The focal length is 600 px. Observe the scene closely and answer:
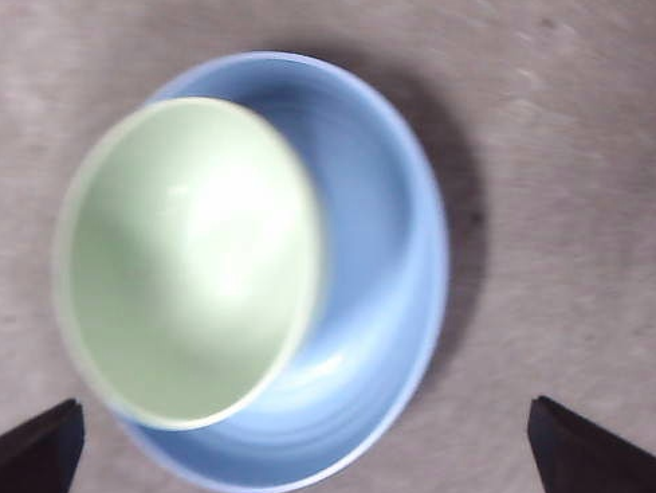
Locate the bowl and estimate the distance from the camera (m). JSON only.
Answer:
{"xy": [189, 261], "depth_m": 0.310}

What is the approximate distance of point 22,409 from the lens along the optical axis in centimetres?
36.9

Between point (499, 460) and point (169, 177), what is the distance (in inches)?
7.73

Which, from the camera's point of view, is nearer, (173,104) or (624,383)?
(624,383)

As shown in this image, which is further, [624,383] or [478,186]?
[478,186]

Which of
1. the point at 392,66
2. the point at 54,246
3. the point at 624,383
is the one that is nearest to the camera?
the point at 624,383

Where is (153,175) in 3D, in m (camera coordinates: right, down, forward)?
(-0.084, -0.034, 0.291)

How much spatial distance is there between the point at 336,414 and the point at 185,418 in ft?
0.231

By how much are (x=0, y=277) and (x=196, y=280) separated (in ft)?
0.535

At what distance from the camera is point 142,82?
1.121 feet

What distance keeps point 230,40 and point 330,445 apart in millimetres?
208

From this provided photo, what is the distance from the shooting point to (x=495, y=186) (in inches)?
9.99

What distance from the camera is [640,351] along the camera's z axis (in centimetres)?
22.7

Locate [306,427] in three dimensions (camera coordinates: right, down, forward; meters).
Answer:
(-0.010, 0.085, 0.281)

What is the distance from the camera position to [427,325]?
24.6 cm

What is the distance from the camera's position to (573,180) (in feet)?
0.790

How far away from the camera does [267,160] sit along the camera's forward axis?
0.272 metres

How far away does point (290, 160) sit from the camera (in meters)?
0.231
